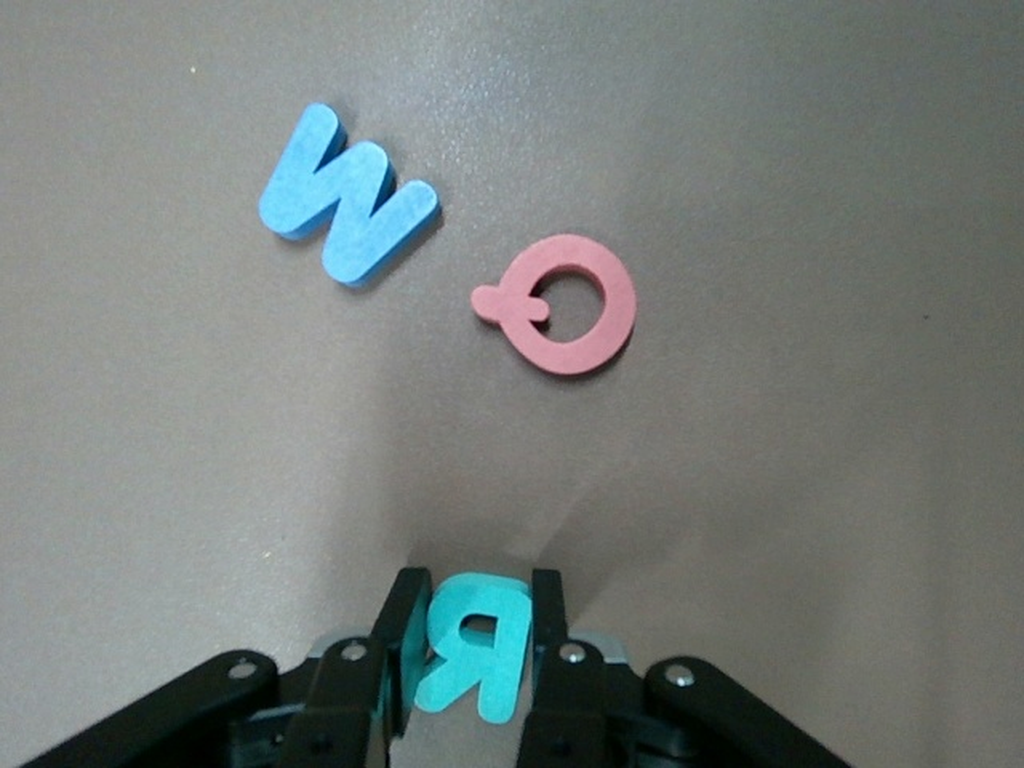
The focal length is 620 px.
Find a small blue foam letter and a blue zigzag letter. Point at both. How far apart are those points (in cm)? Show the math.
Small blue foam letter: at (474, 656), depth ~ 15.0 cm
Blue zigzag letter: at (317, 184), depth ~ 14.6 cm
Gap in the image plane ~ 11.9 cm
Depth gap = 15.0 - 14.6 = 0.4 cm
Total distance = sqrt(gap in the image plane**2 + depth gap**2) = sqrt(11.9**2 + 0.4**2) = 11.9 cm
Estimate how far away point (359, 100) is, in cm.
15.2
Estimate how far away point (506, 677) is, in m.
0.150
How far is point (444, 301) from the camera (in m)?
0.154
